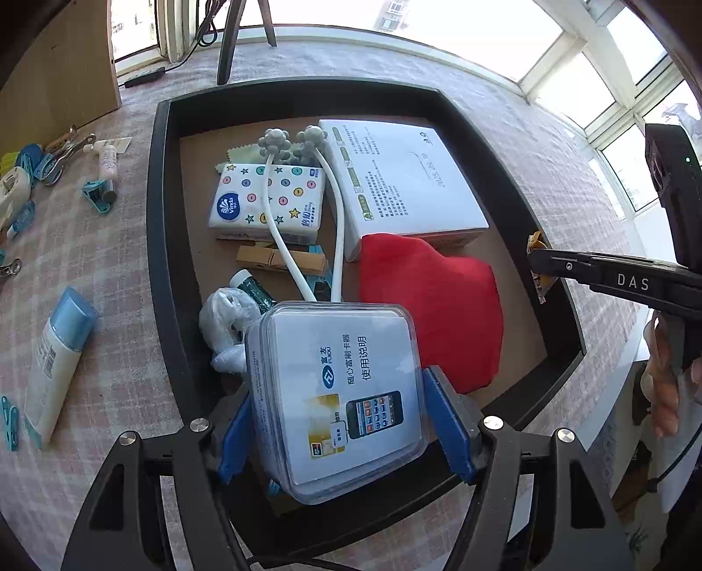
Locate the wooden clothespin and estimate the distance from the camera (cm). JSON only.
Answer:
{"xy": [272, 259], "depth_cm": 15.9}

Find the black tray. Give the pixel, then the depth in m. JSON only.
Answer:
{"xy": [158, 229], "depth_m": 0.119}

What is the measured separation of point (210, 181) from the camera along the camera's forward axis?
0.599ft

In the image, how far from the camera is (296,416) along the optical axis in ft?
0.256

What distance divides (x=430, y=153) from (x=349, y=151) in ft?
0.252

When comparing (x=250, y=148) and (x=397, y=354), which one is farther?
(x=250, y=148)

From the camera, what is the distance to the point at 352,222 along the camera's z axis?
163mm

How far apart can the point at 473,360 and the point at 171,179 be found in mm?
237

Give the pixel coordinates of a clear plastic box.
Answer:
(338, 395)

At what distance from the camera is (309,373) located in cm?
8.4

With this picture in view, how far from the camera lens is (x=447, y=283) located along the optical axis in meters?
0.153

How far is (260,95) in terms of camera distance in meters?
0.185

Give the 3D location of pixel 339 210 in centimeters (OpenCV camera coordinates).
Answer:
(-0.5, -5.5, 16.6)

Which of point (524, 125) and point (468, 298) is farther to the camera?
point (524, 125)

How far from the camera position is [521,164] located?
1.060 ft

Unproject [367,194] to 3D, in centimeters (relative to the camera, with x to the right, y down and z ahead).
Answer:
(1.4, -6.8, 16.9)

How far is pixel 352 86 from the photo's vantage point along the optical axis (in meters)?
0.211

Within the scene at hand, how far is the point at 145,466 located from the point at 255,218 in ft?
0.471

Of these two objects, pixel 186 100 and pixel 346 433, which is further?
pixel 186 100

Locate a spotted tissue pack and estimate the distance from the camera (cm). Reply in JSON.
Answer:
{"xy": [296, 196], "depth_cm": 16.2}

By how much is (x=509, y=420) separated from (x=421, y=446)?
3.96 inches
